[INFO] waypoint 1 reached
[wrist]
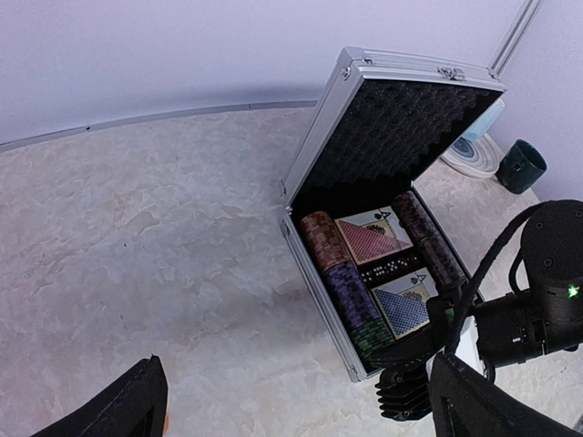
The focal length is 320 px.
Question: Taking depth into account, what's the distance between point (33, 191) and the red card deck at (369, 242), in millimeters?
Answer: Around 459 millimetres, point to point.

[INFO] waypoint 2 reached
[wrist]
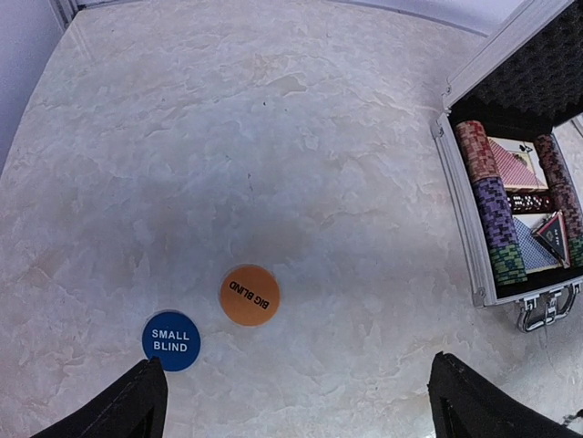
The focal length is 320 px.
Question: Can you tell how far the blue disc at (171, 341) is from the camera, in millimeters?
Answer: Close to 232 millimetres.

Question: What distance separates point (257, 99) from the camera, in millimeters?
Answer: Roughly 322 millimetres from the viewpoint.

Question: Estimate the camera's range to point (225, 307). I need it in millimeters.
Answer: 249 millimetres or so.

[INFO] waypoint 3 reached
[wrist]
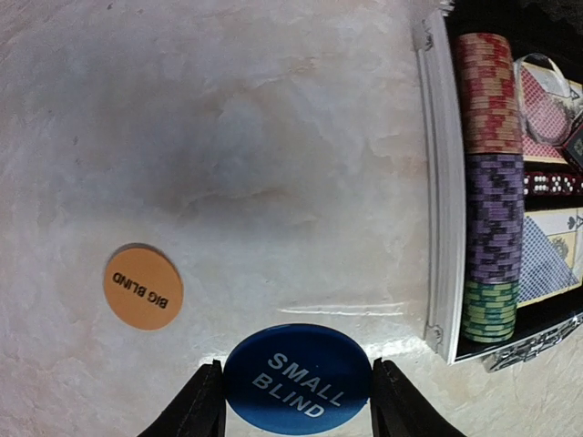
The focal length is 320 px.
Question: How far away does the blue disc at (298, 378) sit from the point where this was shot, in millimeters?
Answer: It's 90 millimetres away.

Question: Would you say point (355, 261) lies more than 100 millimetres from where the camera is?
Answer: Yep.

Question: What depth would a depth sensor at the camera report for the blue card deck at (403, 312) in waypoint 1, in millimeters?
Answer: Depth: 335 millimetres.

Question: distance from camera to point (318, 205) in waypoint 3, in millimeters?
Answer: Estimated at 174 millimetres.

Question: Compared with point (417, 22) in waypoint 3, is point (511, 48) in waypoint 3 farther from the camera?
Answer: Nope.

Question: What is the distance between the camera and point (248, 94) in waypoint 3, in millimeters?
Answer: The camera is 163 millimetres from point (248, 94) in waypoint 3.

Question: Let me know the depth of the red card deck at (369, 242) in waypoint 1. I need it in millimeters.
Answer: That's 383 millimetres.

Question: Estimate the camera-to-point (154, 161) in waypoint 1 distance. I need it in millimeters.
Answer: Estimated at 418 millimetres.

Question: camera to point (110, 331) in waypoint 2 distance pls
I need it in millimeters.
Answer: I'd say 229 millimetres.

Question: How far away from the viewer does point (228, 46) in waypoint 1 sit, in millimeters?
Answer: I'd say 446 millimetres.

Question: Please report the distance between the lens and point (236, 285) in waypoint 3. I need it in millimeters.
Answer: It's 173 millimetres away.

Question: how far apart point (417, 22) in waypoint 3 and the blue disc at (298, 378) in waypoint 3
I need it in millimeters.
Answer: I'd say 207 millimetres.

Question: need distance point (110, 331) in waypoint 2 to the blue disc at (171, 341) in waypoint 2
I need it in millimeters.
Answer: I'd say 55 millimetres.

